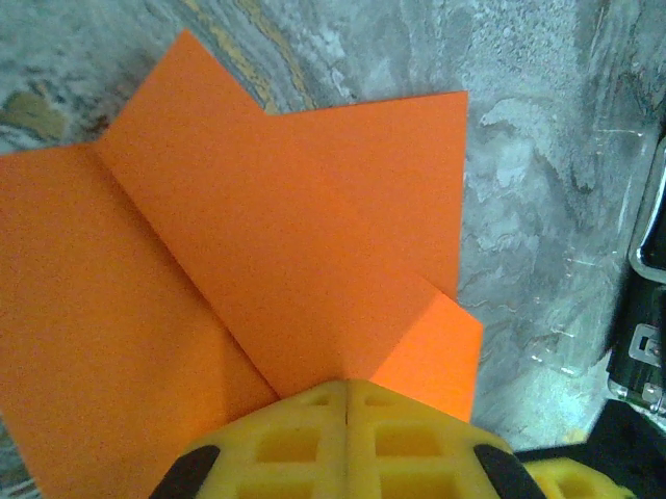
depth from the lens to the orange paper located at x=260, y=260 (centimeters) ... 6.7
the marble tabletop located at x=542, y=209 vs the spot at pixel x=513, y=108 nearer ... spot at pixel x=513, y=108
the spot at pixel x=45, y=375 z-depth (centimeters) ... 5.0
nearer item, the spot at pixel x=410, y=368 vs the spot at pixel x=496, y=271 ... spot at pixel x=410, y=368
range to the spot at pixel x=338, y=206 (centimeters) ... 7.7
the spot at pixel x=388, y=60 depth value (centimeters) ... 8.0
